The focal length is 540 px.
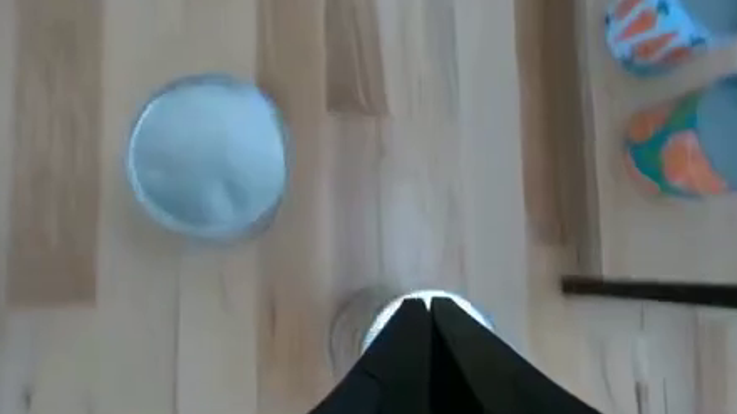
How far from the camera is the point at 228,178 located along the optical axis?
0.23 metres

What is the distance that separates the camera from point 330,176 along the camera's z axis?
338 mm

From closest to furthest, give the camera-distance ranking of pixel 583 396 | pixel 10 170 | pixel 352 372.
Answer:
pixel 352 372 → pixel 10 170 → pixel 583 396

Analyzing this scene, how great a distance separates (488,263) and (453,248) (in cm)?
2.6

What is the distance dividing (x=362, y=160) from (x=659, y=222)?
18.6cm

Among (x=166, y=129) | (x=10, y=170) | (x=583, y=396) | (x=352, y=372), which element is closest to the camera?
(x=352, y=372)

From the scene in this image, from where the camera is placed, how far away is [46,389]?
289mm

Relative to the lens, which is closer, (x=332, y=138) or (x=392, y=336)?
(x=392, y=336)

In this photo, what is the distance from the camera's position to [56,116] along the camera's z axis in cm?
30.9

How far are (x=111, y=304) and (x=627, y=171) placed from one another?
31.3 centimetres

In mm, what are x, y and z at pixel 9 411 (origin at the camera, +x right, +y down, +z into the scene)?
(-192, 109, 285)

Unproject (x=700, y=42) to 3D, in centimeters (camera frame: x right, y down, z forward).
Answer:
(17.9, -8.8, 29.4)

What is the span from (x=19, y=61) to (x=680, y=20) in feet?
1.19

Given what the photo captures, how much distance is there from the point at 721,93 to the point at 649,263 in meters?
0.10

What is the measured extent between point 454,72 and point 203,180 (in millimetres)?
200

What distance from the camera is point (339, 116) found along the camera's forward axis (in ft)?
1.13

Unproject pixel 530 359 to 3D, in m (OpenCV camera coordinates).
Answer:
(0.105, 0.100, 0.350)

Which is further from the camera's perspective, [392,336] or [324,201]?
[324,201]

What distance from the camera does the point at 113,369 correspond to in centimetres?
29.8

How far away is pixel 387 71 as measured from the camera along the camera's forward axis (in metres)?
0.35

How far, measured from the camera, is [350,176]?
340mm

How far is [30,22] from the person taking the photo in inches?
12.32
